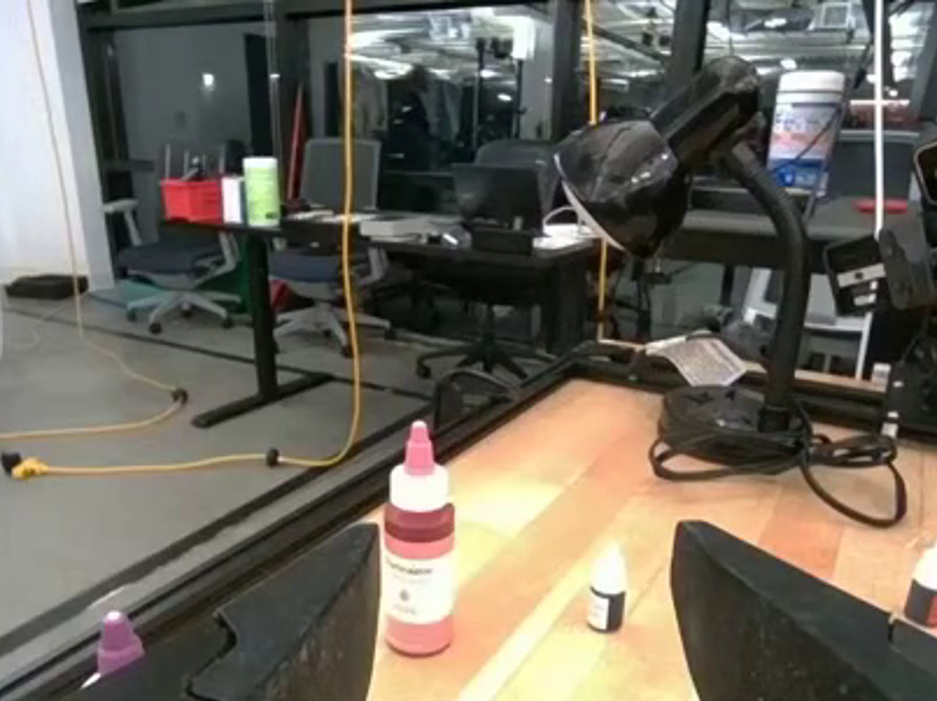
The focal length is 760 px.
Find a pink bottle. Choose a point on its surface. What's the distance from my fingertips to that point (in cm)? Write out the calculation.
Where the fingertips would meet: at (536, 559), depth: about 11.0 cm
Pink bottle: at (418, 553), depth: about 36.0 cm
Forward = object depth - fingertip depth = 36.0 - 11.0 = 25.0 cm
Right of the fingertips: about -3.3 cm
Down from the fingertips: about 4.1 cm
Straight-line distance = sqrt(forward^2 + right^2 + down^2) = sqrt(25.0^2 + (-3.3)^2 + 4.1^2) = 25.5 cm
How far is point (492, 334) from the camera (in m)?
3.546
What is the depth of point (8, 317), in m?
4.286
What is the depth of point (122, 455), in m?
2.634
